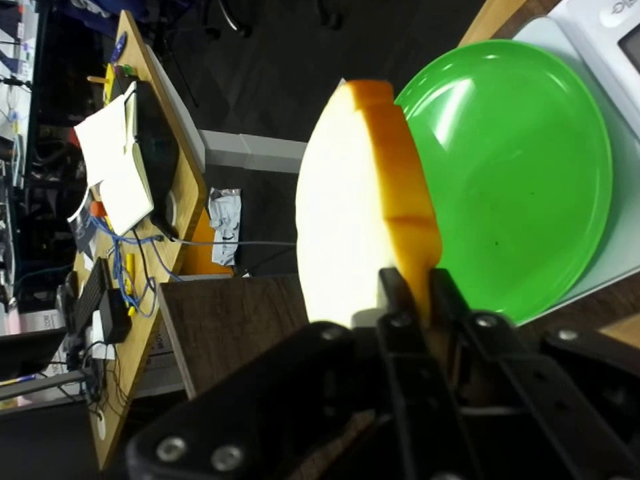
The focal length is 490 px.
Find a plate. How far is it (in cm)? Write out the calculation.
Location: (497, 104)
Edge pixels: (481, 42), (551, 304)
Apparent size = sqrt((551 - 481)^2 + (304 - 42)^2) = 271 px
Actual size: about 15.6 cm
Depth = focal length * actual size / apparent size = 490 * 15.6 / 271 = 28.2 cm
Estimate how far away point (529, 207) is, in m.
0.27
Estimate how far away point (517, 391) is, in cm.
9.4
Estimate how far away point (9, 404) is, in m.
1.88
